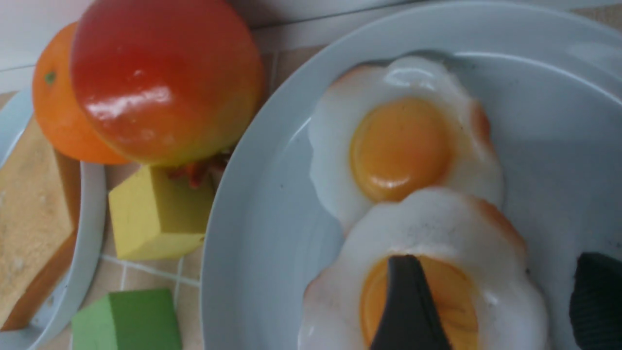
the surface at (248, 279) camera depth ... 20.4cm.
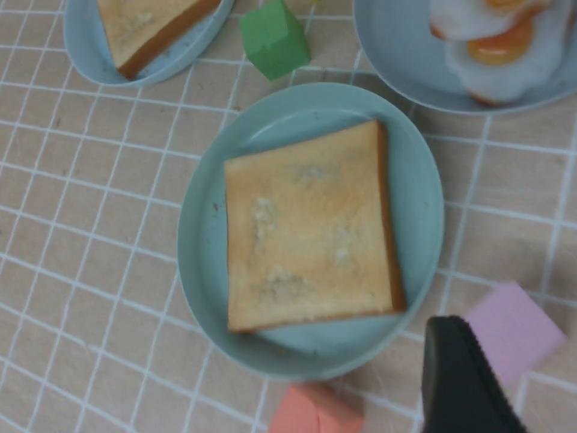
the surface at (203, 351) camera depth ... 38.0cm.
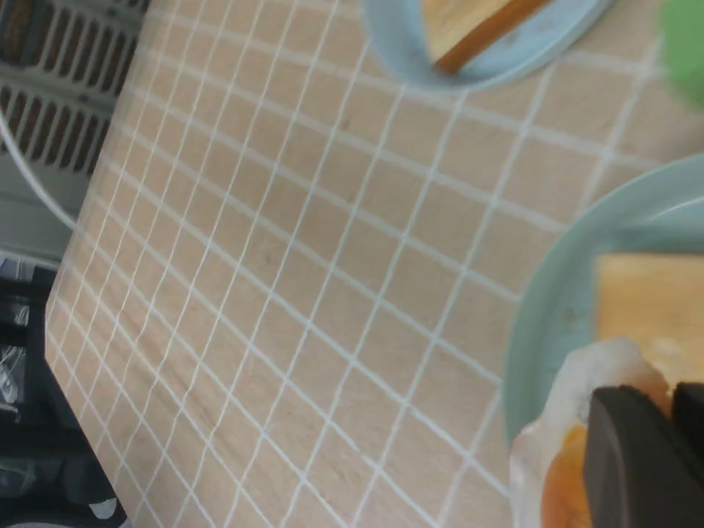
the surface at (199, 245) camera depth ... 54.7cm.
